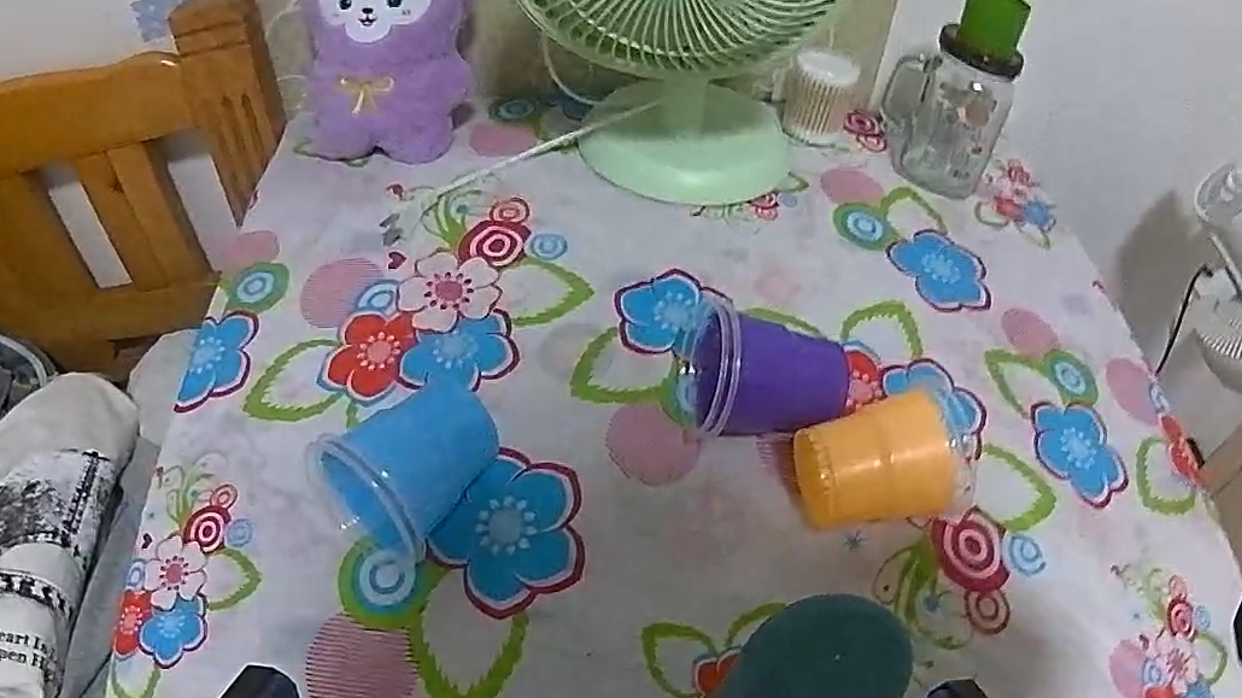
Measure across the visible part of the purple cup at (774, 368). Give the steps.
True size ≈ 6.1 cm
Edges: (749, 435), (789, 328)
Size in the image = √((789 − 749)² + (435 − 328)²) = 114 px
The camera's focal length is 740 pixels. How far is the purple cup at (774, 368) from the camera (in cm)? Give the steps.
Depth = focal length × true size ÷ size in the image = 740 × 6.1 ÷ 114 = 39.6 cm
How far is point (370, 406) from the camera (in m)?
0.426
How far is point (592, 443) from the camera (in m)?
0.416
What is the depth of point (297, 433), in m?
0.413
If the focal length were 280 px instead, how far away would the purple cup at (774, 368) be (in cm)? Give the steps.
Depth = focal length × true size ÷ size in the image = 280 × 6.1 ÷ 114 = 15.0 cm
